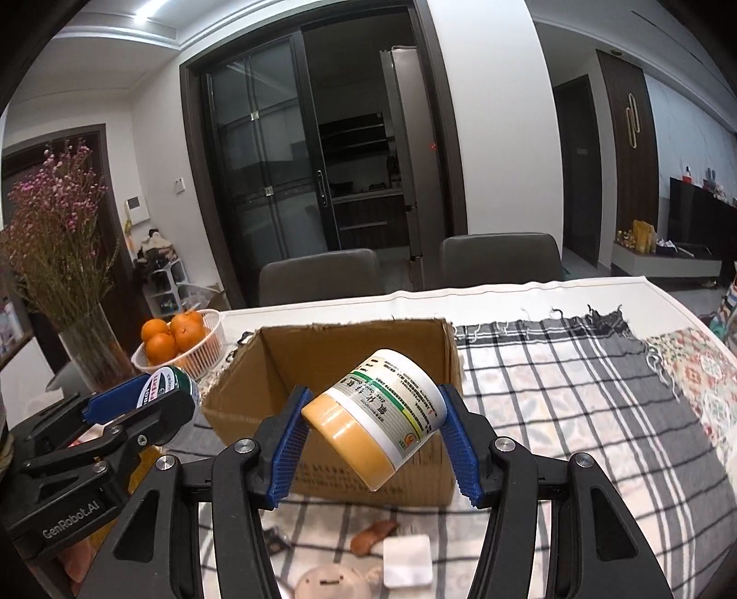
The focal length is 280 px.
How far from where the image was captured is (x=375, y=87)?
257.2 centimetres

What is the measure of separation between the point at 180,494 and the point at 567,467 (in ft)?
0.376

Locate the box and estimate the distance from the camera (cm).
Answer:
[349,346], 32.9 cm

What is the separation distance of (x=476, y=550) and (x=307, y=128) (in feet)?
5.707

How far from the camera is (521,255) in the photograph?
0.704m

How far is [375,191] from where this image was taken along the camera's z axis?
3147mm

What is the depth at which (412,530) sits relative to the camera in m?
0.231

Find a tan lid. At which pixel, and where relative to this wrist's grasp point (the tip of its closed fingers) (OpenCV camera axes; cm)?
(349,437), offset (-0.8, -0.1, -5.0)

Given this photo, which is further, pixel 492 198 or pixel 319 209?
pixel 319 209

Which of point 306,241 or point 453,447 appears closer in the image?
point 453,447

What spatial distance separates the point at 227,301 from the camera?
1792 millimetres

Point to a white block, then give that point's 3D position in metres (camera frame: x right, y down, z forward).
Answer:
[408,559], at (0.032, 0.220, 0.187)

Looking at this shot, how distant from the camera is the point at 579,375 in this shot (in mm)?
361

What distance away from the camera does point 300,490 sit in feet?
0.892

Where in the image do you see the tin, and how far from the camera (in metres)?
[164,384], 0.124 metres

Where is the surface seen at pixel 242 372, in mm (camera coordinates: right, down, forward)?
(-149, 64, 297)

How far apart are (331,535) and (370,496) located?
0.067m

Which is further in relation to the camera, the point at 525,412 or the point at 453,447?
the point at 525,412

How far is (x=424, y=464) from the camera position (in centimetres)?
19.4

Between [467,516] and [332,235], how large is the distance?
1567mm

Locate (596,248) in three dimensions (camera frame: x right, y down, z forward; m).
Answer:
(2.381, -0.732, 2.262)
